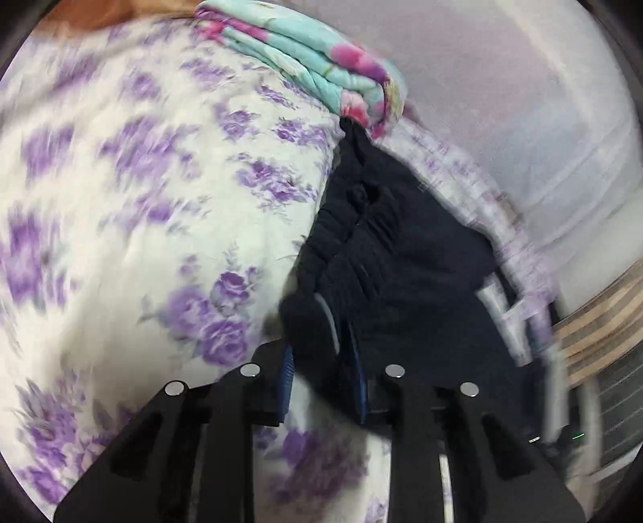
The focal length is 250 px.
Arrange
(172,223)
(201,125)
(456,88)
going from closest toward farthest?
(172,223) < (201,125) < (456,88)

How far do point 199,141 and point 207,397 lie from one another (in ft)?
0.52

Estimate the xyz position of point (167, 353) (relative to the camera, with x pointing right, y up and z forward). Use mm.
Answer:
(-60, -35, 80)

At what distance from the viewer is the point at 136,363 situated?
69 millimetres

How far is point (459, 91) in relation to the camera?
531 mm

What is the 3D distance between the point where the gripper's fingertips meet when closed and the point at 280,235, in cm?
6.0

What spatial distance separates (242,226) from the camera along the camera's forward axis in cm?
13.4

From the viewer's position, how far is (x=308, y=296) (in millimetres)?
119

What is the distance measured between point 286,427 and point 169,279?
0.08 metres

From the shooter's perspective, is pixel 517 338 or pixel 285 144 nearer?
pixel 285 144

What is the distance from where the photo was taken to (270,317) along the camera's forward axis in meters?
0.12

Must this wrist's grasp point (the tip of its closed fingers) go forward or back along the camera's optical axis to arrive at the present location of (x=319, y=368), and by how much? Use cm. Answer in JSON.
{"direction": "back", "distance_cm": 2.4}

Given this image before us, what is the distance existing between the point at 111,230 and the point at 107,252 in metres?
0.01

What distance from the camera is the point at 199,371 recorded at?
0.08 meters

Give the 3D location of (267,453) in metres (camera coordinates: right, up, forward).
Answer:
(-0.021, -0.078, 0.078)

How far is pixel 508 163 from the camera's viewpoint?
1.953 feet

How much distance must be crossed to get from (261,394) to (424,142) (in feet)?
2.45

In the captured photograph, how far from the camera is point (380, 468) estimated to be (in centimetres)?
10.3

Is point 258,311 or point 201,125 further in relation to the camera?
point 201,125

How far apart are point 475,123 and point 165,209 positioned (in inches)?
33.35

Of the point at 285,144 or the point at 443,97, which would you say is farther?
the point at 443,97

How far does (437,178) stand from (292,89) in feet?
1.49

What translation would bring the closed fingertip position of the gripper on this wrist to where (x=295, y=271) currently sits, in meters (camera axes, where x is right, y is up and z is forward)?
(-0.014, 0.031, 0.010)

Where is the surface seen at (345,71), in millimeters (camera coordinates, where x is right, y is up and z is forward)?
(41, 302, 301)

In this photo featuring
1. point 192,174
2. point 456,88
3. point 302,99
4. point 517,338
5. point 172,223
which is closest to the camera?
point 172,223

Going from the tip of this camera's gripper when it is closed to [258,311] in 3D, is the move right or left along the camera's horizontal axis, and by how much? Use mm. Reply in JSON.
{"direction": "left", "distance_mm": 29}

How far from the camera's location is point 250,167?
0.534 feet
